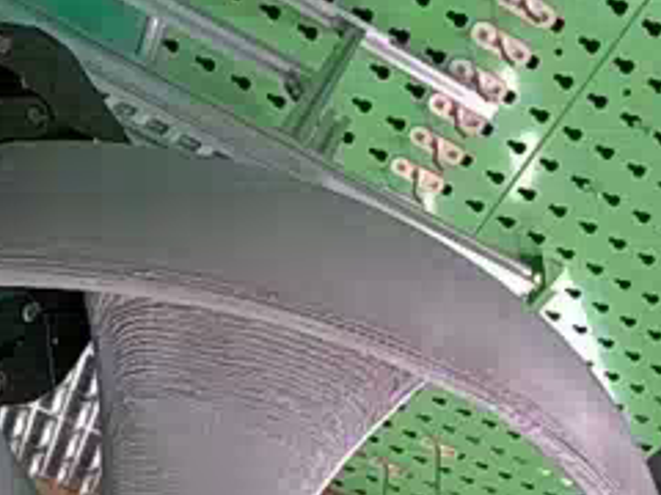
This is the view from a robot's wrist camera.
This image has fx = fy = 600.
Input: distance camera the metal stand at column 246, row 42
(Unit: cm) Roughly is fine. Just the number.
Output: 49
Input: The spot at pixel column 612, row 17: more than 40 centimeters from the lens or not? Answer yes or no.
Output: Yes.
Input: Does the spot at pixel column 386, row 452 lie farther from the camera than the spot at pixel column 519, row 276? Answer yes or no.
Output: Yes.
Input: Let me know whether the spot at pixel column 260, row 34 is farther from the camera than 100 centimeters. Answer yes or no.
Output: No.
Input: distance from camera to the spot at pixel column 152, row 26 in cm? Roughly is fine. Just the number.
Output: 73
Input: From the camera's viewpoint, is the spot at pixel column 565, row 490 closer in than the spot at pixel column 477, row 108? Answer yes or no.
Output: No.
